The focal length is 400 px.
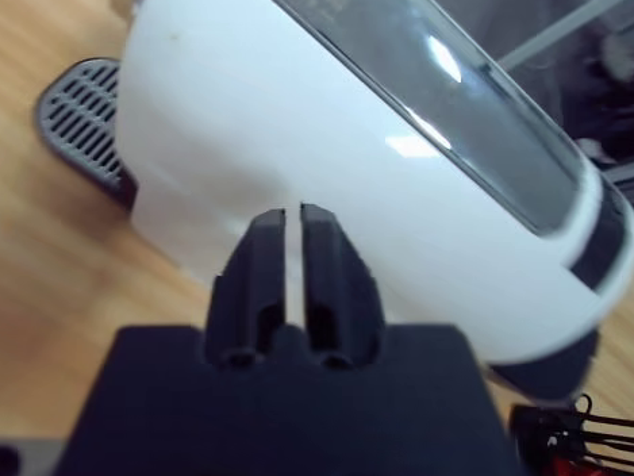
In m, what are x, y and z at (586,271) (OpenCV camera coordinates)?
(0.097, 0.012, 0.153)

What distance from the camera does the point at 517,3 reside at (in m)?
2.112

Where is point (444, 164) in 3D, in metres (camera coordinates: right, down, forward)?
(0.041, -0.024, 0.133)

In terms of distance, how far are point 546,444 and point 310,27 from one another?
0.460m

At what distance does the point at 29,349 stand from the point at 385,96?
261mm

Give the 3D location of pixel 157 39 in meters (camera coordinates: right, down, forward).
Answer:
(-0.048, -0.060, 0.117)

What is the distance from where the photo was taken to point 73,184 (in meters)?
0.273

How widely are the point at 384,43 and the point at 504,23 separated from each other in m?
2.311

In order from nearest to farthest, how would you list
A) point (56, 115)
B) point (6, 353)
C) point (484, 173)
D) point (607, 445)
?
point (484, 173), point (6, 353), point (56, 115), point (607, 445)

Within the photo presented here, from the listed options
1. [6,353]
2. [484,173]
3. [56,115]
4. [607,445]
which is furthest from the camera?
[607,445]

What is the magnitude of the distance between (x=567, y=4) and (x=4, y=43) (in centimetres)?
292.1

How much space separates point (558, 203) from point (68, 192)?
28.8 cm

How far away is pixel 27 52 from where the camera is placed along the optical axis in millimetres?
274

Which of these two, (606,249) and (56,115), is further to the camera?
(56,115)

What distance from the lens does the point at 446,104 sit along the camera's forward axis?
0.429 feet

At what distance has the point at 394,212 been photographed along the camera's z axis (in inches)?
5.53

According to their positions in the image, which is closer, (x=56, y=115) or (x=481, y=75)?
(x=481, y=75)

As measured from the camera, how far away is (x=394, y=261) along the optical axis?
15.3 centimetres

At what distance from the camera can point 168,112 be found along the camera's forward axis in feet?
0.434

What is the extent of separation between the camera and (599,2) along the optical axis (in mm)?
1336

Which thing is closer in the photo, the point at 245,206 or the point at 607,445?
the point at 245,206

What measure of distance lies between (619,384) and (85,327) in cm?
60.7

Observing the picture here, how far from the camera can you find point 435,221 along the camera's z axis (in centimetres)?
14.1
